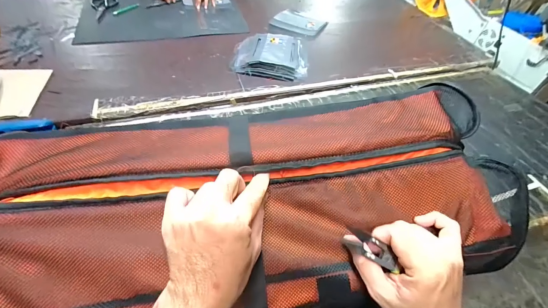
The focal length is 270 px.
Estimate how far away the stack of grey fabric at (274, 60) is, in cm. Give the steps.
Endpoints: (235, 52), (308, 64)
True span ≈ 28.0 cm
Span in pixels = √((308 − 235)² + (64 − 52)²) = 74 px
Depth = focal length × true span / span in pixels = 270 × 28.0 / 74 = 102.2 cm
